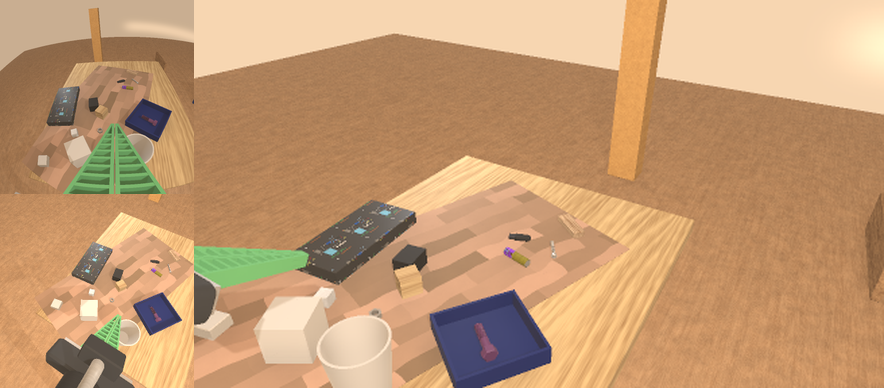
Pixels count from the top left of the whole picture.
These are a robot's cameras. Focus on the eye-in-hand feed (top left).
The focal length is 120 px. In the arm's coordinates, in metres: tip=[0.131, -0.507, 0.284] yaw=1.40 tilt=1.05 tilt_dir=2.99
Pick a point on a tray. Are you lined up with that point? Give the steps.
Tray: pixel (151, 113)
Where the gripper would land if lowered vertically: (117, 165)
Error right in the image ≈ 0.129 m
Error up in the image ≈ 0.177 m
Image right, in the arm's axes = (cos(yaw), sin(yaw)) = (cos(1.40), sin(1.40)) = (0.170, 0.985)
Image up, in the arm's axes = (-sin(yaw), cos(yaw)) = (-0.985, 0.170)
Move = error right · image right + error up · image up = 0.129 · (0.170, 0.985) + 0.177 · (-0.985, 0.170) = (-0.152, 0.157) m
Goal = tip + move = (0.131, -0.507) + (-0.152, 0.157) = (-0.021, -0.350) m
Distance to move = √((-0.152)² + 0.157²) = 0.219 m
Lined up (within 0.02 m)? 0.219 ≥ 0.02, so no
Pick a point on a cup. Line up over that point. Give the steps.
Cup: pixel (142, 146)
Where the gripper would land if lowered vertically: (117, 165)
Error right in the image ≈ 0.063 m
Error up in the image ≈ 0.027 m
Image right, in the arm's axes = (cos(yaw), sin(yaw)) = (cos(1.40), sin(1.40)) = (0.170, 0.985)
Image up, in the arm's axes = (-sin(yaw), cos(yaw)) = (-0.985, 0.170)
Move = error right · image right + error up · image up = 0.063 · (0.170, 0.985) + 0.027 · (-0.985, 0.170) = (-0.016, 0.067) m
Goal = tip + move = (0.131, -0.507) + (-0.016, 0.067) = (0.115, -0.440) m
Distance to move = √((-0.016)² + 0.067²) = 0.069 m
Already lined up (within 0.02 m)? 0.069 ≥ 0.02, so no
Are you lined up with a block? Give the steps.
Block: pixel (43, 161)
Where the gripper would land if lowered vertically: (117, 165)
Error right in the image ≈ -0.218 m
Error up in the image ≈ -0.013 m (measured parallel to the ground, though from here the point appears above the landing spot)
Image right, in the arm's axes = (cos(yaw), sin(yaw)) = (cos(1.40), sin(1.40)) = (0.170, 0.985)
Image up, in the arm's axes = (-sin(yaw), cos(yaw)) = (-0.985, 0.170)
Move = error right · image right + error up · image up = -0.218 · (0.170, 0.985) + (-0.013) · (-0.985, 0.170) = (-0.024, -0.217) m
Goal = tip + move = (0.131, -0.507) + (-0.024, -0.217) = (0.107, -0.724) m
Distance to move = √((-0.024)² + (-0.217)²) = 0.218 m
Lined up (within 0.02 m)? 0.218 ≥ 0.02, so no
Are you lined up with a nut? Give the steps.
Nut: pixel (99, 129)
Where the gripper would land if lowered vertically: (117, 165)
Error right in the image ≈ -0.058 m
Error up in the image ≈ 0.118 m
Image right, in the arm's axes = (cos(yaw), sin(yaw)) = (cos(1.40), sin(1.40)) = (0.170, 0.985)
Image up, in the arm's axes = (-sin(yaw), cos(yaw)) = (-0.985, 0.170)
Move = error right · image right + error up · image up = -0.058 · (0.170, 0.985) + 0.118 · (-0.985, 0.170) = (-0.126, -0.037) m
Goal = tip + move = (0.131, -0.507) + (-0.126, -0.037) = (0.005, -0.544) m
Distance to move = √((-0.126)² + (-0.037)²) = 0.131 m
Lined up (within 0.02 m)? 0.131 ≥ 0.02, so no
